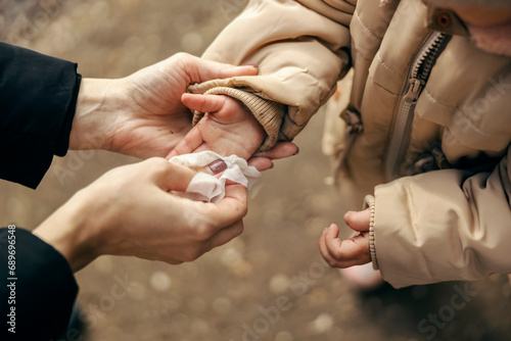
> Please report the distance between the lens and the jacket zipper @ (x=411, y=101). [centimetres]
Looking through the camera, the jacket zipper @ (x=411, y=101) is about 52.0 cm away.
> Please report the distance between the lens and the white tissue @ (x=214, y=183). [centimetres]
Looking through the camera, the white tissue @ (x=214, y=183) is about 54.9 cm away.
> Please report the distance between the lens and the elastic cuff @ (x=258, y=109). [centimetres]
Looking through the camera, the elastic cuff @ (x=258, y=109) is about 54.7 cm away.
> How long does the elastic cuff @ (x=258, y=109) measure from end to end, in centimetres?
The estimated length of the elastic cuff @ (x=258, y=109) is 6.4 cm.
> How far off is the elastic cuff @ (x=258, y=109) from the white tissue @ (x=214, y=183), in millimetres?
The 3D distance between the white tissue @ (x=214, y=183) and the elastic cuff @ (x=258, y=109) comes to 68 mm.
